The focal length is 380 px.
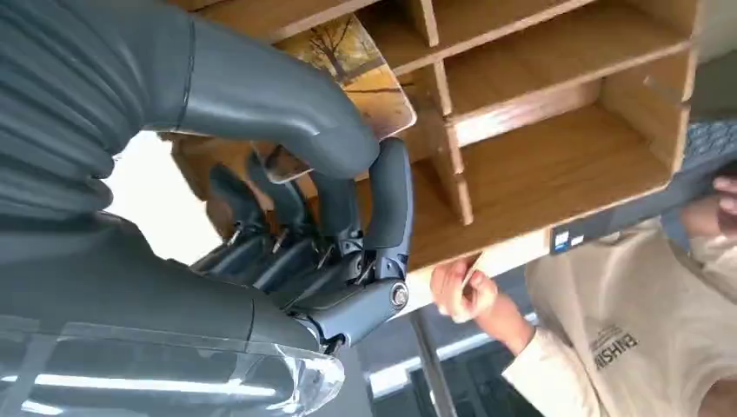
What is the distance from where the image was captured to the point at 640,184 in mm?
174

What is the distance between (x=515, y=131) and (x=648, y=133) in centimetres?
6.2

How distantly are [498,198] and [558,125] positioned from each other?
5.9cm

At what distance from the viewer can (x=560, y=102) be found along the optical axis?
206 millimetres

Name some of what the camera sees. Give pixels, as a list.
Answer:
- card [356, 75]

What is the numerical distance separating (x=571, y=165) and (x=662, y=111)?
43 mm

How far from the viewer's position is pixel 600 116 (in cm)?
20.3

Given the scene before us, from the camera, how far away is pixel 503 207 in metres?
0.189

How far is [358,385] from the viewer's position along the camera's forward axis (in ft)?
2.921

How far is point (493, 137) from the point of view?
0.216 m

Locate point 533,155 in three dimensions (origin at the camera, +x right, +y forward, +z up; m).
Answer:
(0.088, 0.201, 0.030)

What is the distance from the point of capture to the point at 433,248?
18.9 cm

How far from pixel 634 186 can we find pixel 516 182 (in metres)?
0.052

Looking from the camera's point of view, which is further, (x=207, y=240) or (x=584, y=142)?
(x=207, y=240)

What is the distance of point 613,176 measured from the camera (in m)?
0.180

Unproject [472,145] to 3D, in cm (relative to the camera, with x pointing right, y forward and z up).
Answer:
(6.0, 21.7, 3.8)

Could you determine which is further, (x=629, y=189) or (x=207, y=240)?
(x=207, y=240)
